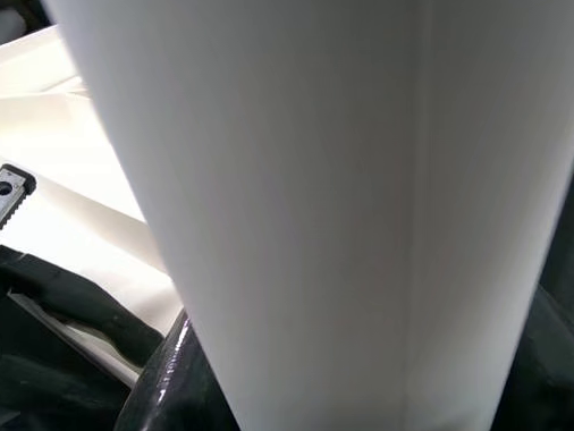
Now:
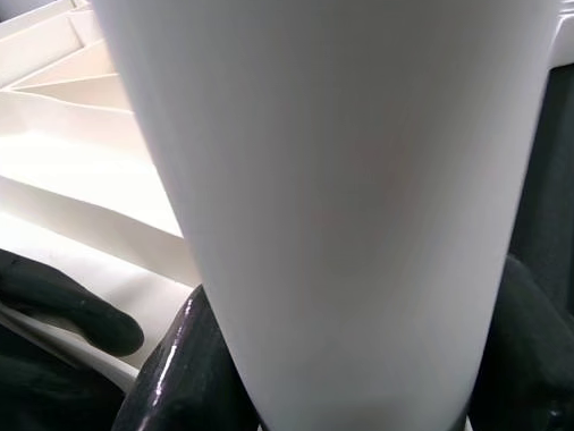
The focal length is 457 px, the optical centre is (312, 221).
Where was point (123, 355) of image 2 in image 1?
[141, 364]
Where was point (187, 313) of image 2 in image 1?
on the gripper
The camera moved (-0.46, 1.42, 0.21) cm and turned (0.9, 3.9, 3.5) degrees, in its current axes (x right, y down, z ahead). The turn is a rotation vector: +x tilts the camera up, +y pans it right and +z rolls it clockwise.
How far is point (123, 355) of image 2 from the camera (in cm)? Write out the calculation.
In image 1: (141, 364)
Lens distortion: small
Corrected for the turn = (141, 364) rotated by (-0.9, -3.9, -3.5) degrees = (113, 388)
Parallax in y = 388 − 355 = 33 px
Pixels from centre = 388 − 221 = 167 px
Depth = (focal length × move down − pixels from centre × move ahead) / parallax = (457 × 1.42 − 167 × 0.21) / 33 = (648.94 − 35.07) / 33 = 613.87 / 33 = 18.6 cm
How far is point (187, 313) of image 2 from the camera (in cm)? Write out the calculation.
In image 1: it moves with the camera, so can't triangulate
Estimated depth ≈ 6.9 cm
